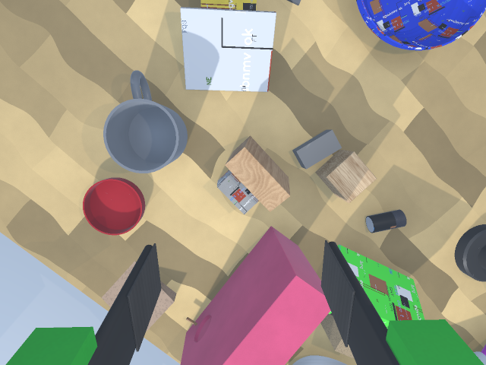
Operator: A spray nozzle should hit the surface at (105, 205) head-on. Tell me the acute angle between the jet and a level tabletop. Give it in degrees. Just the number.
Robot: 90
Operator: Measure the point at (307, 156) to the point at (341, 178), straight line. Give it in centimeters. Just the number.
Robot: 5.4
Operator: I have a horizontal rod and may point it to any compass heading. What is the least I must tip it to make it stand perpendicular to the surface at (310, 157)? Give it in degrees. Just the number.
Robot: 90
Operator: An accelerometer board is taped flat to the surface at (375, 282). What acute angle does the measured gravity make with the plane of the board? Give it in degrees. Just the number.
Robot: 33
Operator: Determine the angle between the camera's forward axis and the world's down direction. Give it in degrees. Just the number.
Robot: 11
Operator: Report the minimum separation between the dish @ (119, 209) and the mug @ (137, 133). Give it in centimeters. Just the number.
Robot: 3.5
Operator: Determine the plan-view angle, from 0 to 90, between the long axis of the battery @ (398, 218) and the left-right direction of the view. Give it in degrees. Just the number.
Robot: 11
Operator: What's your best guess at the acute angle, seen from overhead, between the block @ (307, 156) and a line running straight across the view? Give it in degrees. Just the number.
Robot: 31
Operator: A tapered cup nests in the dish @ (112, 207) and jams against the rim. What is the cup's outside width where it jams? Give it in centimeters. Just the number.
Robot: 7.6
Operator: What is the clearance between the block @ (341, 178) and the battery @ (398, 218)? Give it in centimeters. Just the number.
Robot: 5.4
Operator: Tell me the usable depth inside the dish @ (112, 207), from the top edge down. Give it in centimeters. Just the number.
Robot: 1.7
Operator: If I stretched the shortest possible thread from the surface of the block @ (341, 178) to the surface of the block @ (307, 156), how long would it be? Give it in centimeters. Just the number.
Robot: 0.8
